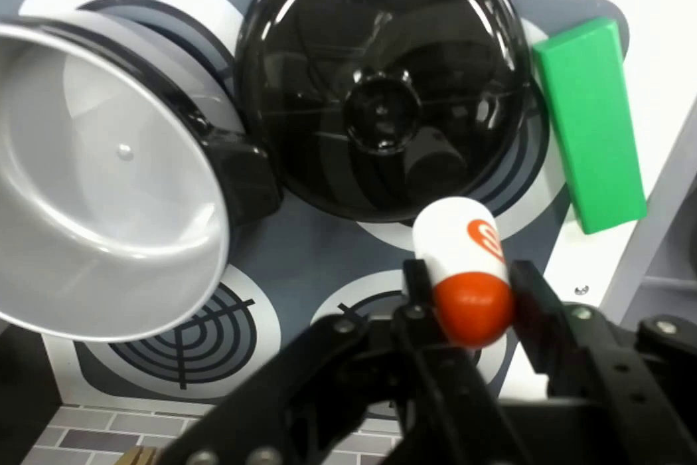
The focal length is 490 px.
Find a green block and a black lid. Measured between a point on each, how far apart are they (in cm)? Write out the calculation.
Green block: pixel (594, 131), depth ≈ 20.3 cm
Black lid: pixel (330, 66), depth ≈ 19.4 cm
Gap across the image ≈ 11.2 cm
Depth gap = 20.3 - 19.4 = 0.9 cm
Straight-line distance = √(gap across the image² + depth gap²) = √(11.2² + 0.9²) = 11.2 cm
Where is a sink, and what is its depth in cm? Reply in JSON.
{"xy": [690, 125], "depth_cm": 21.6}
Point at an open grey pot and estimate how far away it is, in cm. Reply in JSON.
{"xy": [159, 278], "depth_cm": 23.5}
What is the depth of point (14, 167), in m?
0.227
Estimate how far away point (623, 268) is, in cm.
25.8
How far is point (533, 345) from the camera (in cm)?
14.6
